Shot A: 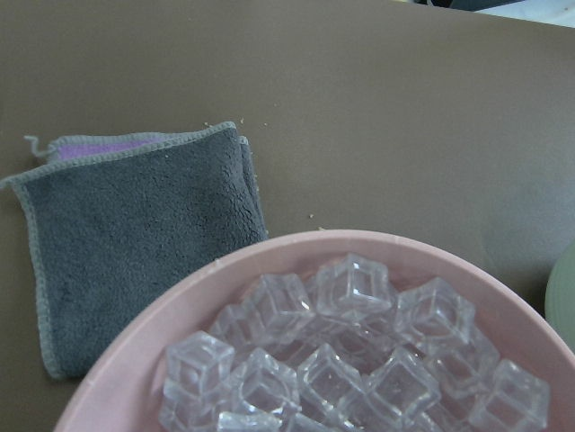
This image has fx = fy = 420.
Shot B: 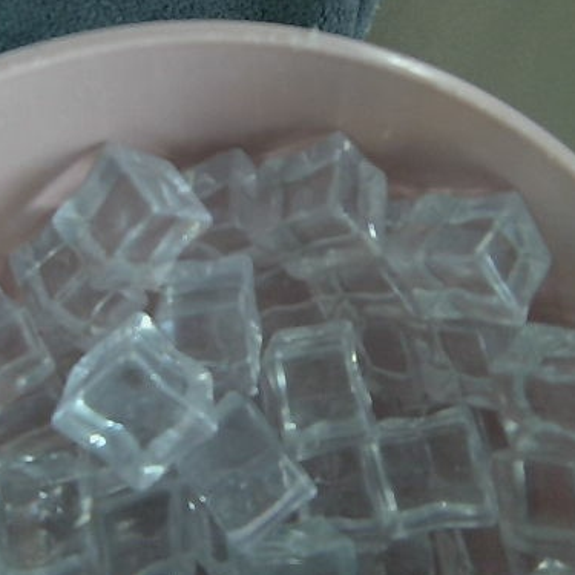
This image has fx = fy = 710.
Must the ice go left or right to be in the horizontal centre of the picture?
right
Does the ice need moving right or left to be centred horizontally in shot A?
left
